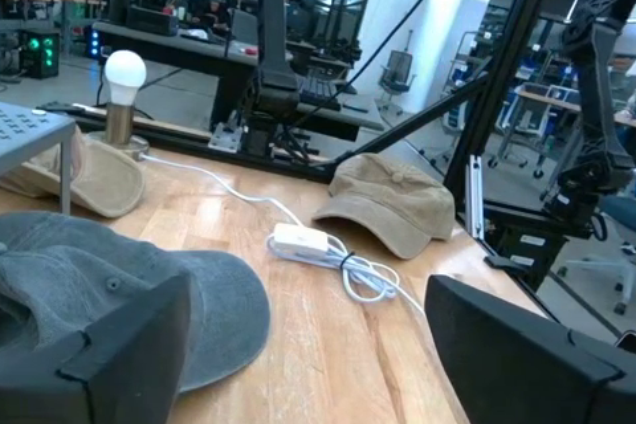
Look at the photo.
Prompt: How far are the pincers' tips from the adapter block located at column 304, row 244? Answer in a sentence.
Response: The gap from the gripper tips to the adapter block located at column 304, row 244 is around 355 mm.

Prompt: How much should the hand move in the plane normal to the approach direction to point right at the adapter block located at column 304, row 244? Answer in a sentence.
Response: The sideways and vertical offset from the gripper's axis to the adapter block located at column 304, row 244 is 28 mm right and 132 mm down.

